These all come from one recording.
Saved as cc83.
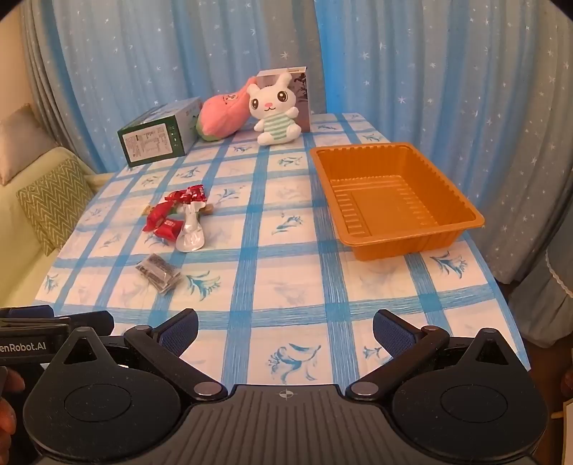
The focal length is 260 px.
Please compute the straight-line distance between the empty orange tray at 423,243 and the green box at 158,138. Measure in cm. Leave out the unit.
72.0
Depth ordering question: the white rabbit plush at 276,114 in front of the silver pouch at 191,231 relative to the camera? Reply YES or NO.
NO
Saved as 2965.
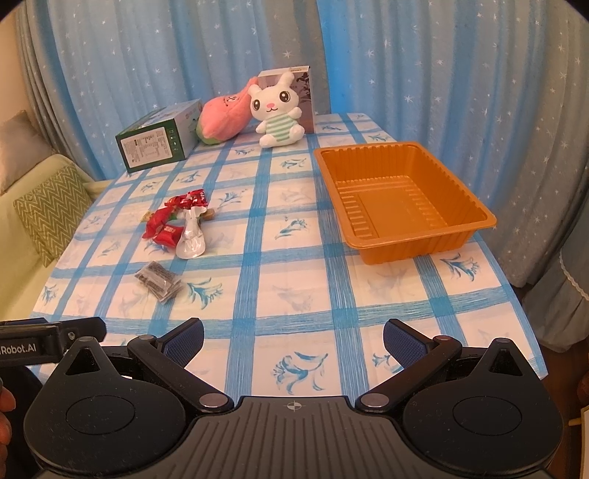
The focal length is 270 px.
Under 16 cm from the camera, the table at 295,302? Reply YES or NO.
NO
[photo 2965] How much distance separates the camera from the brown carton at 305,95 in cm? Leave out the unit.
65.0
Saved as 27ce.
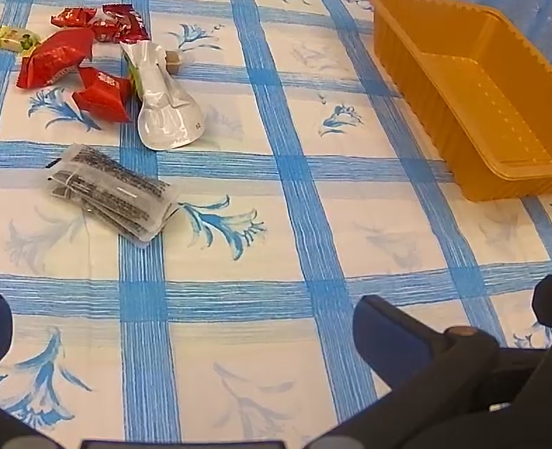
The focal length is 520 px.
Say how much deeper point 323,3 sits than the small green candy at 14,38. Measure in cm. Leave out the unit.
19.6
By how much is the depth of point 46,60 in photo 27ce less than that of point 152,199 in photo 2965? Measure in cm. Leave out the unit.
19.6
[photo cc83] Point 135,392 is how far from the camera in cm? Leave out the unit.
4.9
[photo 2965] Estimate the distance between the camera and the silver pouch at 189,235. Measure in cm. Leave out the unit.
42.6
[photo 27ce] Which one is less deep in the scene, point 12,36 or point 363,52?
point 12,36
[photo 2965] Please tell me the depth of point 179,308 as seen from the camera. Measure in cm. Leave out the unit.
34.7
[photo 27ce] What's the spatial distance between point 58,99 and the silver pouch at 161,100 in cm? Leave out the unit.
8.7
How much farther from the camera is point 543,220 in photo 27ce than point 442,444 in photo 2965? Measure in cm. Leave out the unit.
41.9
